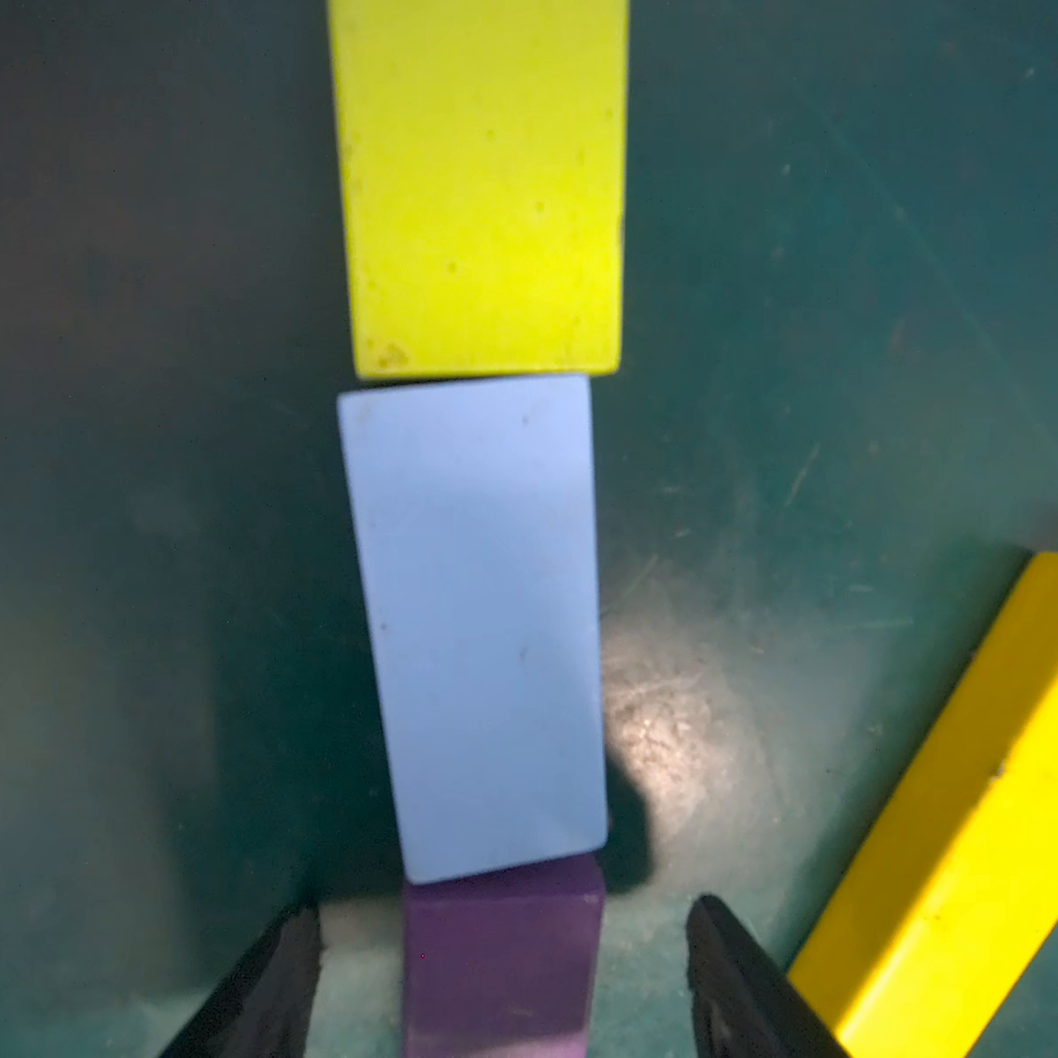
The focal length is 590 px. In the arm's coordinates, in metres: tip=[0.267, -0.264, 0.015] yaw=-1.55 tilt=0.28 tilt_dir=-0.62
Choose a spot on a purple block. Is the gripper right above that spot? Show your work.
Purple block: at (502, 963)
Spot straight below the gripper: (501, 898)
Offset right in the image ~ -0.002 m
Offset up in the image ~ 0.001 m
Image right, in the arm's axes = (cos(yaw), sin(yaw)) = (cos(-1.55), sin(-1.55)) = (0.021, -1.000)
Image up, in the arm's axes = (-sin(yaw), cos(yaw)) = (1.000, 0.021)
Move = offset right * image right + offset up * image up = -0.002 * (0.021, -1.000) + 0.001 * (1.000, 0.021) = (0.001, 0.002) m
Goal = tip + move = (0.267, -0.264) + (0.001, 0.002) = (0.268, -0.262) m
Length of the move = sqrt(0.001**2 + 0.002**2) = 0.002 m
Lined up (within 0.02 m)? 0.002 < 0.02, so yes
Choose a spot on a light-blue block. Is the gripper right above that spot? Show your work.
Light-blue block: at (480, 622)
Spot straight below the gripper: (501, 898)
Offset right in the image ~ -0.005 m
Offset up in the image ~ 0.048 m
Image right, in the arm's axes = (cos(yaw), sin(yaw)) = (cos(-1.55), sin(-1.55)) = (0.021, -1.000)
Image up, in the arm's axes = (-sin(yaw), cos(yaw)) = (1.000, 0.021)
Move = offset right * image right + offset up * image up = -0.005 * (0.021, -1.000) + 0.048 * (1.000, 0.021) = (0.048, 0.006) m
Goal = tip + move = (0.267, -0.264) + (0.048, 0.006) = (0.315, -0.258) m
Length of the move = sqrt(0.048**2 + 0.006**2) = 0.048 m
Lined up (within 0.02 m)? 0.048 >= 0.02, so no
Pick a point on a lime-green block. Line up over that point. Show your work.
Lime-green block: at (482, 184)
Spot straight below the gripper: (501, 898)
Offset right in the image ~ -0.004 m
Offset up in the image ~ 0.092 m
Image right, in the arm's axes = (cos(yaw), sin(yaw)) = (cos(-1.55), sin(-1.55)) = (0.021, -1.000)
Image up, in the arm's axes = (-sin(yaw), cos(yaw)) = (1.000, 0.021)
Move = offset right * image right + offset up * image up = -0.004 * (0.021, -1.000) + 0.092 * (1.000, 0.021) = (0.092, 0.006) m
Goal = tip + move = (0.267, -0.264) + (0.092, 0.006) = (0.359, -0.258) m
Length of the move = sqrt(0.092**2 + 0.006**2) = 0.092 m
Lined up already (within 0.02 m)? 0.092 >= 0.02, so no
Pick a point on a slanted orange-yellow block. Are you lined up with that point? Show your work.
Slanted orange-yellow block: at (1010, 805)
Spot straight below the gripper: (501, 898)
Offset right in the image ~ 0.082 m
Offset up in the image ~ 0.012 m
Image right, in the arm's axes = (cos(yaw), sin(yaw)) = (cos(-1.55), sin(-1.55)) = (0.021, -1.000)
Image up, in the arm's axes = (-sin(yaw), cos(yaw)) = (1.000, 0.021)
Move = offset right * image right + offset up * image up = 0.082 * (0.021, -1.000) + 0.012 * (1.000, 0.021) = (0.014, -0.082) m
Goal = tip + move = (0.267, -0.264) + (0.014, -0.082) = (0.281, -0.346) m
Length of the move = sqrt(0.014**2 + (-0.082)**2) = 0.083 m
Lined up (within 0.02 m)? 0.083 >= 0.02, so no
